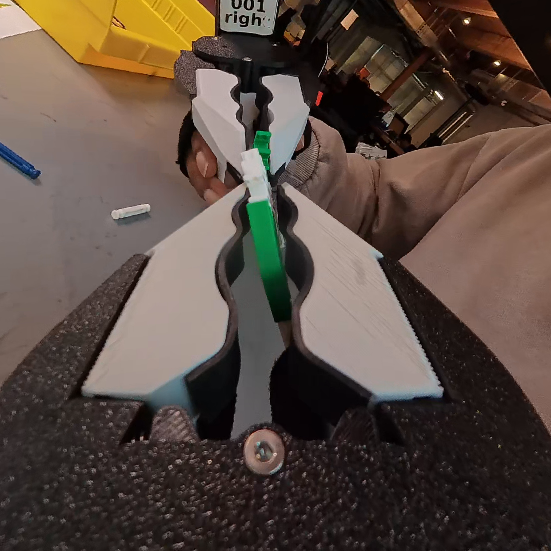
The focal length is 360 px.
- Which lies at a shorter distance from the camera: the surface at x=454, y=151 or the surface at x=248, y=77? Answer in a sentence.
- Looking at the surface at x=454, y=151 and the surface at x=248, y=77, what sits nearer the lens is the surface at x=248, y=77.
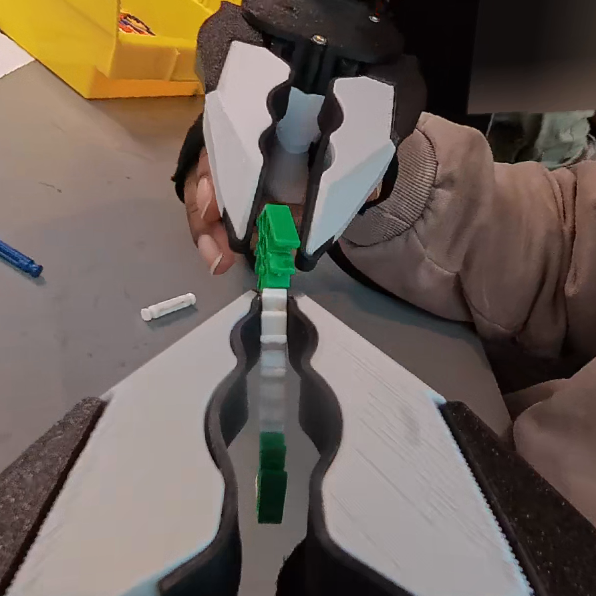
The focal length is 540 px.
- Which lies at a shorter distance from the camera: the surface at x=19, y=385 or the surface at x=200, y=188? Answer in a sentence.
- Looking at the surface at x=19, y=385 and the surface at x=200, y=188, what sits nearer the lens is the surface at x=19, y=385.
